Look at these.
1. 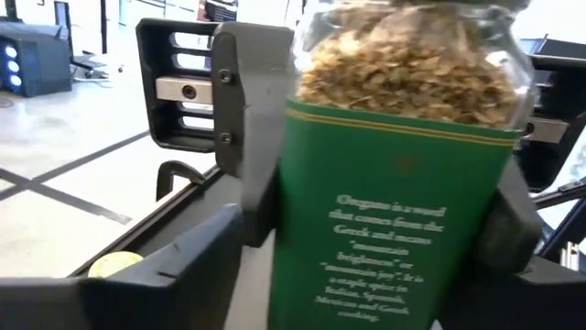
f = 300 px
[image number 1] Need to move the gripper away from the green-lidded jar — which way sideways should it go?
Left

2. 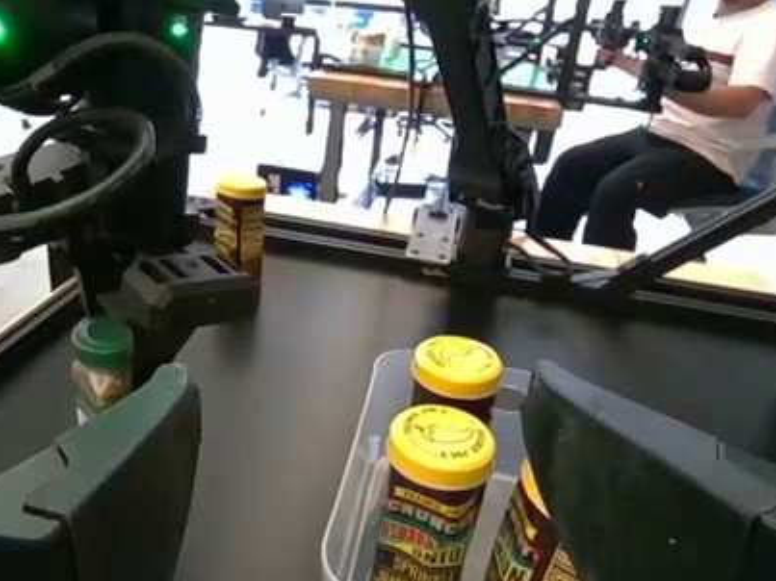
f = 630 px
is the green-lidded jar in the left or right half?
Left

